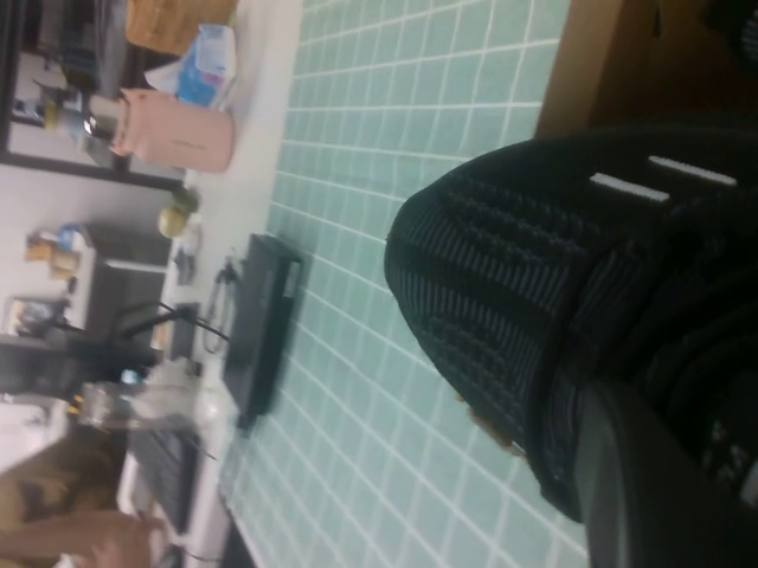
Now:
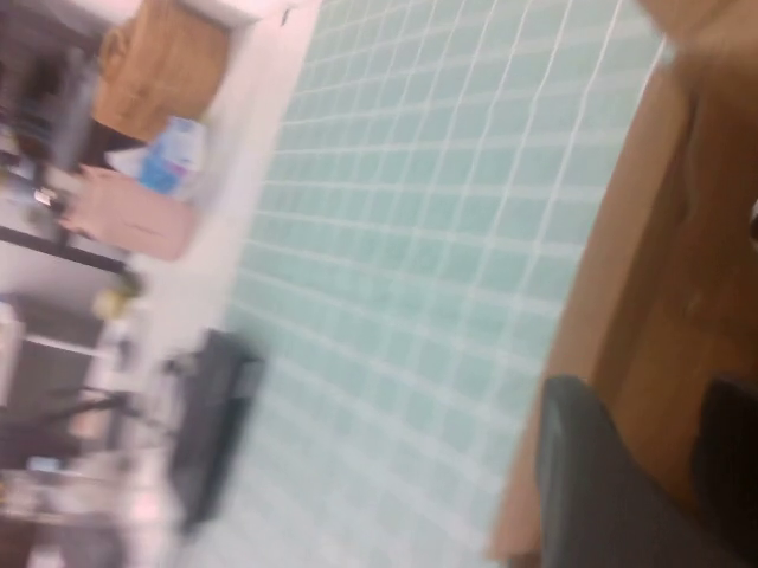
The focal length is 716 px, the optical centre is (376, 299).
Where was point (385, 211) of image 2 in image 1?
[407, 91]
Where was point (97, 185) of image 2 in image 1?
[137, 107]
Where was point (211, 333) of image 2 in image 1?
[253, 238]
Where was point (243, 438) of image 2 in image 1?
[295, 335]
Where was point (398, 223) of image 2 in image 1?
[420, 101]
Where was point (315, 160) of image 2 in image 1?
[338, 47]
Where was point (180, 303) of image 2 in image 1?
[229, 213]
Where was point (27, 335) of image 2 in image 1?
[101, 260]
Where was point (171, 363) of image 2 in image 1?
[223, 272]
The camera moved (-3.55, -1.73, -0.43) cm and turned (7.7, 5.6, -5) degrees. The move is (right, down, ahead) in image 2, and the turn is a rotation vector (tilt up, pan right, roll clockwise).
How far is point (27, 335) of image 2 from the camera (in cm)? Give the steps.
Match in image 1: (101, 260)
Lens distortion: small
Without the rotation = (101, 260) rotated by (-7.7, -5.6, 5) degrees = (18, 329)
Disparity in x = 18 − 27 = -9 px, too small to triangulate
Depth by eye ≈ 415.5 cm
